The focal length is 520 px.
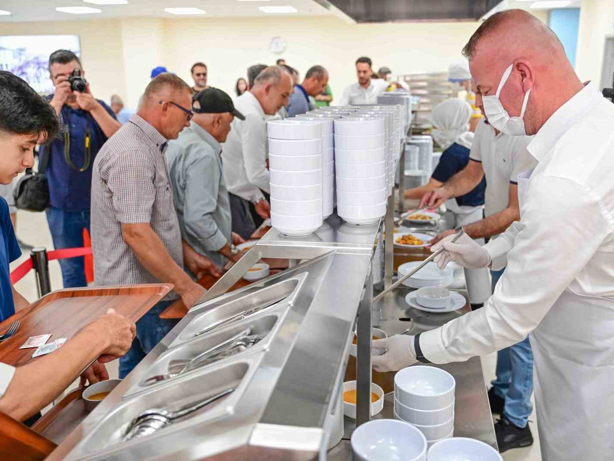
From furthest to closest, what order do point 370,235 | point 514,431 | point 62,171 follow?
1. point 62,171
2. point 514,431
3. point 370,235

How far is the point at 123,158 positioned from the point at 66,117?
152cm

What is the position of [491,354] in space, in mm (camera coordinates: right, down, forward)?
(1163, 783, 3267)

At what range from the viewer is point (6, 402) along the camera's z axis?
0.91 meters

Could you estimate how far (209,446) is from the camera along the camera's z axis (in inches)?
23.0

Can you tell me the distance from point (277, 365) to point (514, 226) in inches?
45.6

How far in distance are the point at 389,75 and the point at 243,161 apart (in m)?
7.29

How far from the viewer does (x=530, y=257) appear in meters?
1.06

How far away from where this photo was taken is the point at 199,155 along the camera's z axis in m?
2.43

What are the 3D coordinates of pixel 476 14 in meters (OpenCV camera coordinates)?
(0.89, -1.14, 2.73)

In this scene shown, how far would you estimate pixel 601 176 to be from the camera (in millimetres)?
1023

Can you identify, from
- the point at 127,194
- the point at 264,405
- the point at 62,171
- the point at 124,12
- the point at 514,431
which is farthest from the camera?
the point at 124,12

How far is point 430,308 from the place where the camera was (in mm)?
1835

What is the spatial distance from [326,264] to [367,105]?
1264 millimetres

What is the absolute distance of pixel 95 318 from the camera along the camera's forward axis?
1.46 metres

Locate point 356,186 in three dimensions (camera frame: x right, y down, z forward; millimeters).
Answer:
(115, -102, 1200)

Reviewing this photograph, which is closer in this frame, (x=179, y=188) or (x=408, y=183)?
(x=179, y=188)

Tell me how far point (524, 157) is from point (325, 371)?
1.94 m

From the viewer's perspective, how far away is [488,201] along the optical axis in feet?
8.83

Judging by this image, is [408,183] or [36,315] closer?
[36,315]

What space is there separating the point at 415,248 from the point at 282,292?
1.63 meters

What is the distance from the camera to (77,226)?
3300 mm

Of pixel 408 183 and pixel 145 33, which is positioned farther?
pixel 145 33
